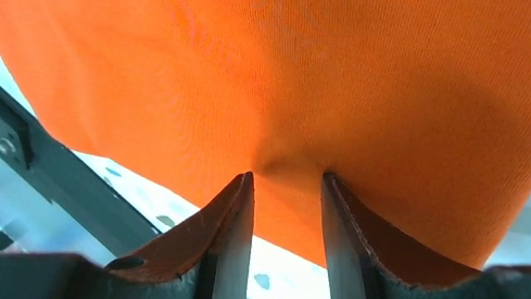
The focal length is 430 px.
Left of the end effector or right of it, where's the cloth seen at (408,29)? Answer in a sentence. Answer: In the photo, the cloth seen at (408,29) is found to the right of the gripper.
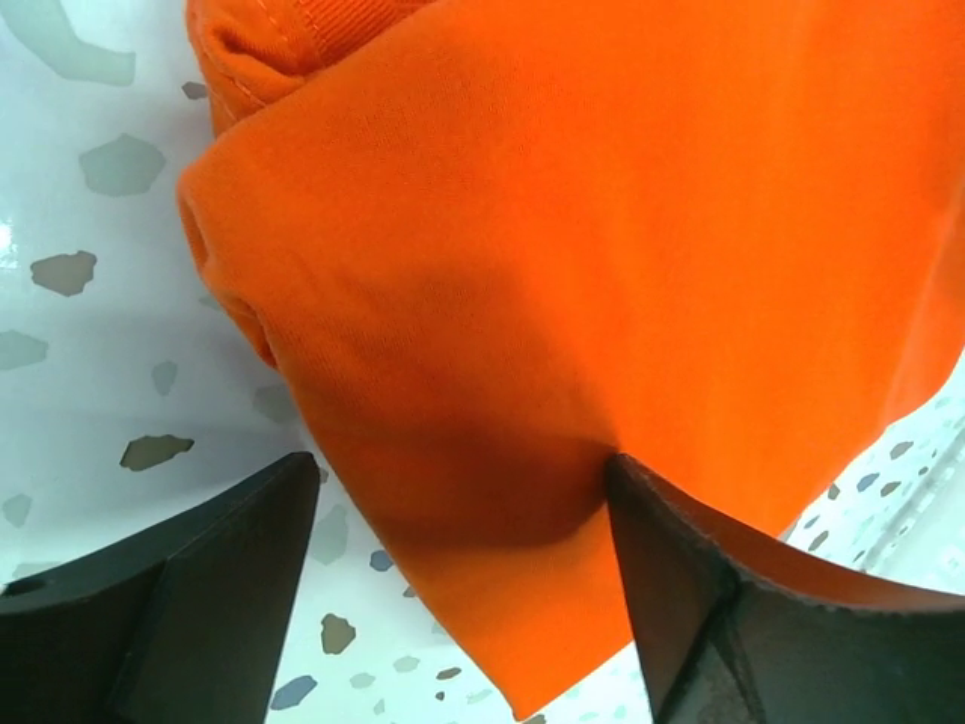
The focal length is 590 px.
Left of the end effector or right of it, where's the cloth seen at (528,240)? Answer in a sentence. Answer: In the photo, the cloth seen at (528,240) is found to the right of the gripper.
